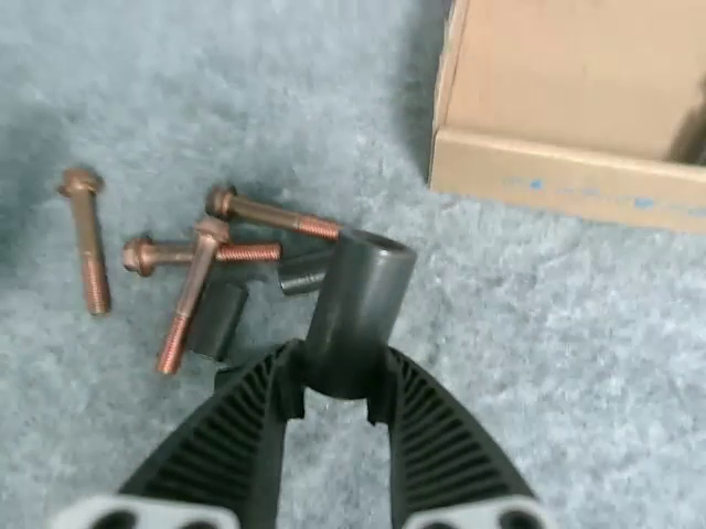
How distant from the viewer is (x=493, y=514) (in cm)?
7.3

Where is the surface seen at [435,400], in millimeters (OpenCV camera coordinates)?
(14, 28, 104)

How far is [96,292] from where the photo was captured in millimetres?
237

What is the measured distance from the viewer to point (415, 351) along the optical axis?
0.729 feet

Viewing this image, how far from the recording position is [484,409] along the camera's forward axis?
21.3cm

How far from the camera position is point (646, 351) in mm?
215

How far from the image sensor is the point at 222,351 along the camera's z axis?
0.726 feet

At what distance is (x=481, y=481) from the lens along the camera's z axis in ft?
0.27

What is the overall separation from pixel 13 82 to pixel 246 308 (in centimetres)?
19.4

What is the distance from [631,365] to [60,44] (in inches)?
13.50

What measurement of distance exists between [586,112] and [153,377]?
245 mm

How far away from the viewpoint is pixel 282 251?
241 millimetres

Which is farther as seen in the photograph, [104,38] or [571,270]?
[104,38]

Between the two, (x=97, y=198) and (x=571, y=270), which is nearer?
(x=571, y=270)

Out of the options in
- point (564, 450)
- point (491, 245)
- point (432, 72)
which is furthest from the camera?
point (432, 72)

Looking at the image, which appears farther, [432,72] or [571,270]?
[432,72]

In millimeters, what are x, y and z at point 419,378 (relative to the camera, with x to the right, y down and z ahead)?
(12, 26, 112)

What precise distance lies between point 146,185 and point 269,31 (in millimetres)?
109

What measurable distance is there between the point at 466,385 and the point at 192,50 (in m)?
0.23

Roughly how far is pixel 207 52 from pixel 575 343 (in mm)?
242

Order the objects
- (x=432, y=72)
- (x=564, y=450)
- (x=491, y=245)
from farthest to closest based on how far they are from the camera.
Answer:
(x=432, y=72) → (x=491, y=245) → (x=564, y=450)

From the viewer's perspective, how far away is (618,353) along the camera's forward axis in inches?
8.50

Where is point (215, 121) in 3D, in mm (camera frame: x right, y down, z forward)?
(-81, -76, 264)
